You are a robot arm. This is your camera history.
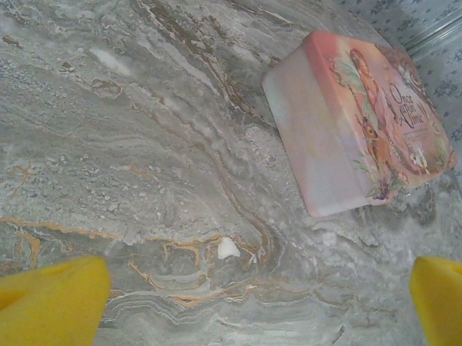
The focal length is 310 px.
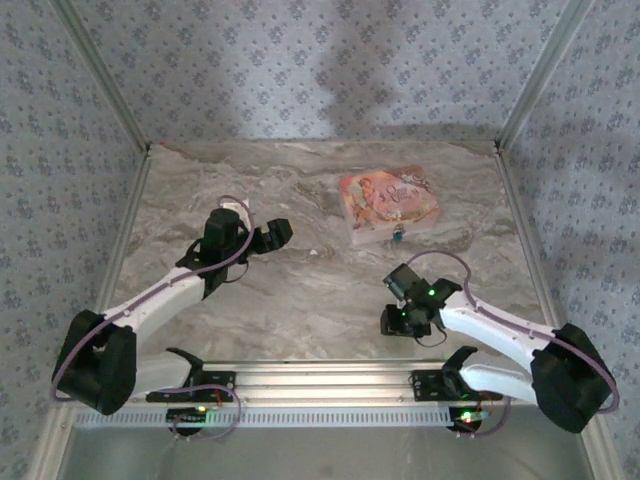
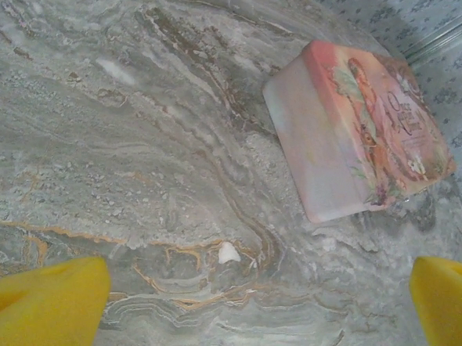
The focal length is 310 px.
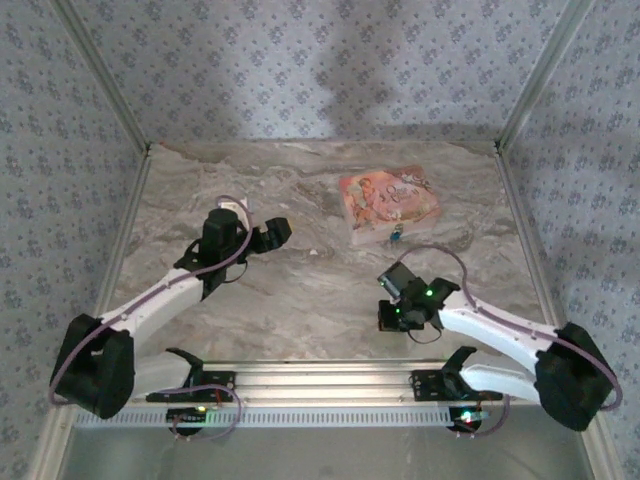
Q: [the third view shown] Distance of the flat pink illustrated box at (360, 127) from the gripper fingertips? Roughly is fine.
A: 24 cm
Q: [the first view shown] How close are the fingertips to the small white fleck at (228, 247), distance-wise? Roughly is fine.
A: 17 cm
